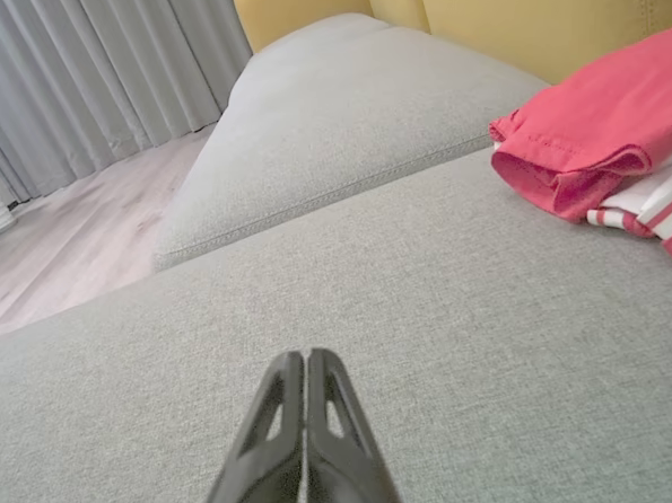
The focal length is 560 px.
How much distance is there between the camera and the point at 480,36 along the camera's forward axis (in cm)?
104.5

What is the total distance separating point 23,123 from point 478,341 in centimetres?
412.2

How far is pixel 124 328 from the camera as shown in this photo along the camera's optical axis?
377 mm

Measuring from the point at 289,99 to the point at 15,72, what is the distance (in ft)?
10.846

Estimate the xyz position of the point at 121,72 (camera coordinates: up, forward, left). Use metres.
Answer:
(1.123, 3.579, 1.354)

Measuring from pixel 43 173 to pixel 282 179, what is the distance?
3702 mm

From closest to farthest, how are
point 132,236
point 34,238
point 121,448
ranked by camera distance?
point 121,448 → point 132,236 → point 34,238

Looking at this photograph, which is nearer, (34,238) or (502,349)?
(502,349)

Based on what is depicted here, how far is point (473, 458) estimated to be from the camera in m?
0.194

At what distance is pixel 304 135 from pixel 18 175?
3728 mm

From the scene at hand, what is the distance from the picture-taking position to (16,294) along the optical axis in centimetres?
196.3

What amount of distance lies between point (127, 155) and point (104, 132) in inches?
7.75

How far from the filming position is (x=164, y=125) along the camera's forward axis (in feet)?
12.192

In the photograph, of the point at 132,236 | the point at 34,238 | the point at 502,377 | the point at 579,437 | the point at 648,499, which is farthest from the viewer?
the point at 34,238

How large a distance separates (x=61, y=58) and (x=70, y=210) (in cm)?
120.0

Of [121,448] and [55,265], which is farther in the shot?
[55,265]

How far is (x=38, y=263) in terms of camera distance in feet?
7.335

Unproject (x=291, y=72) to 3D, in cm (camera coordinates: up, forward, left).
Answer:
(41.3, 135.3, 10.5)

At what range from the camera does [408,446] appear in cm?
20.8

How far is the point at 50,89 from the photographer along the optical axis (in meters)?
3.602

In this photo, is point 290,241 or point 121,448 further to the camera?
point 290,241

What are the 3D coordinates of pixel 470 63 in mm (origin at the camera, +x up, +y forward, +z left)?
(266, 848, -190)

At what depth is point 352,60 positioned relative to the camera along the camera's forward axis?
1166 mm
